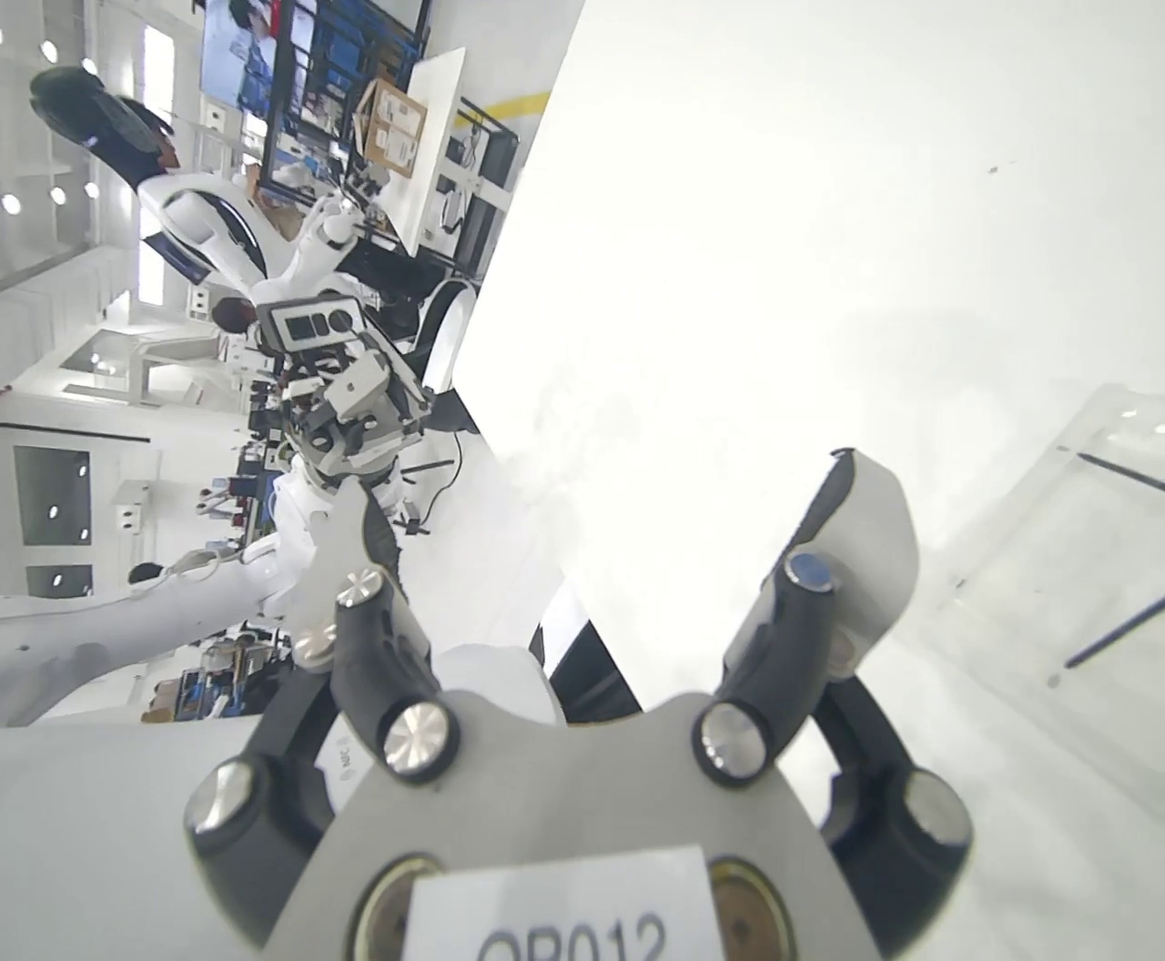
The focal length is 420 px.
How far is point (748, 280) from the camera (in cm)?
27.8
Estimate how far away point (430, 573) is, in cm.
264.8
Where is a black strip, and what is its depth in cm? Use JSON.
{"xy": [123, 439], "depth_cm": 397.2}
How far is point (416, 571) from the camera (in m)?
2.865
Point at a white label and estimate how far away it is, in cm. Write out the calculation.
Location: (644, 905)
Opposite edges: (410, 903), (712, 903)
Size in the image = 712 − 410 = 302 px
Physical size ≈ 3.3 cm
Distance from the camera = focal length × physical size / size in the image = 420 × 3.3 / 302 = 4.6 cm
